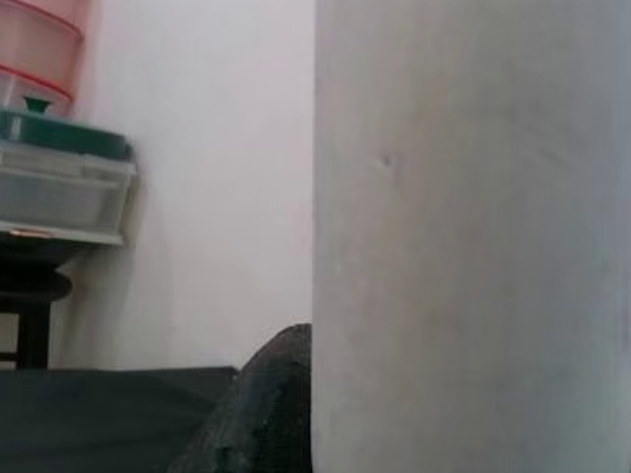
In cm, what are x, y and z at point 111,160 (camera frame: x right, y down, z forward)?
(-35.6, -13.3, 118.9)

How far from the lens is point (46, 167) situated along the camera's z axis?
1126 mm

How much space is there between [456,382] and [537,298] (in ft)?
0.033

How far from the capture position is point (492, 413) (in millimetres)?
52

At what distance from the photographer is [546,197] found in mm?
55

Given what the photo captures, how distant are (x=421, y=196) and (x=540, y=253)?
1.2cm

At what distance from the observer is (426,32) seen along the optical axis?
5.8 cm

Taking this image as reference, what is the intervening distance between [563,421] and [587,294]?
0.037ft

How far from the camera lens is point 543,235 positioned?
55 mm

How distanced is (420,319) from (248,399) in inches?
1.03

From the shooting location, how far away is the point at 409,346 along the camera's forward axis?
0.054 meters

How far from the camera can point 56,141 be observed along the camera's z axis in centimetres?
112.6

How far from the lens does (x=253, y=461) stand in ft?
0.205

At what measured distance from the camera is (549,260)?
54 millimetres

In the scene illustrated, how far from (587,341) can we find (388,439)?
19mm

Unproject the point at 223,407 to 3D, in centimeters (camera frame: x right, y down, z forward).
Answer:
(-1.0, 2.0, 7.4)

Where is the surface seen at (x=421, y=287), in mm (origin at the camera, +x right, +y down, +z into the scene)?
(9, 4, 55)
